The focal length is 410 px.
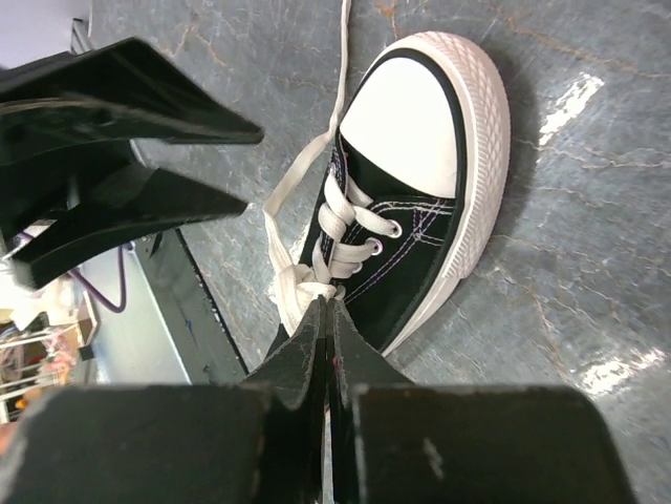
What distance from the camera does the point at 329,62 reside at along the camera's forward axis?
24.7 cm

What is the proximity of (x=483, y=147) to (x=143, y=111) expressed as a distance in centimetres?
14.9

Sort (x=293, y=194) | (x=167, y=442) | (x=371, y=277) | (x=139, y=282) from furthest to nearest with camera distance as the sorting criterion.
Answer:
(x=139, y=282)
(x=293, y=194)
(x=371, y=277)
(x=167, y=442)

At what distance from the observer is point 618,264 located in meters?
0.15

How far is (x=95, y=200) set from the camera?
8.85 inches

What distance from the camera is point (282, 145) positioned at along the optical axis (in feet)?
0.95

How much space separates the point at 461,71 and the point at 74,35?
70.4cm

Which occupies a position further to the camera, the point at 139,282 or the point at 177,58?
the point at 139,282

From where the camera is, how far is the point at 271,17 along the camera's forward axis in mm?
281

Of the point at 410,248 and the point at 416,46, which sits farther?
the point at 410,248

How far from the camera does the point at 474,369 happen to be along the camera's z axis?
205 millimetres

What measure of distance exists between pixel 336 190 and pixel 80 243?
0.13 meters

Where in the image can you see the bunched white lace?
[299, 284]

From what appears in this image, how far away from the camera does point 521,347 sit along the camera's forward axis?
0.19m

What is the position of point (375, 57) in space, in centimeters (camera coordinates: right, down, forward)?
(2.3, -10.6, 22.2)

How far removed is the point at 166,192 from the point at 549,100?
0.21 meters

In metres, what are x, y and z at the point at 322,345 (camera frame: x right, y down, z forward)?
(-0.003, 0.023, 0.101)

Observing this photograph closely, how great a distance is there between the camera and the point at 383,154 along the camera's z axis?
0.17 metres
